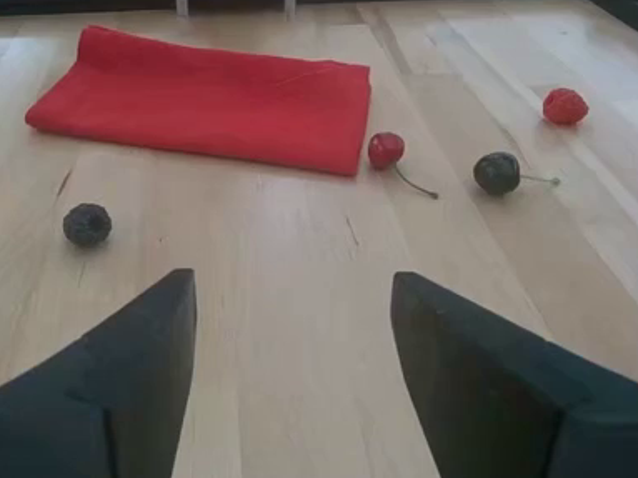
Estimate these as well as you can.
Input: If the photo were rotated 360 degrees, which side would the red berry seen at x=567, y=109 end up on, right or left?
Output: right
Input: Which vertical edge of the picture, left or right, is furthest from the red berry?
Output: left
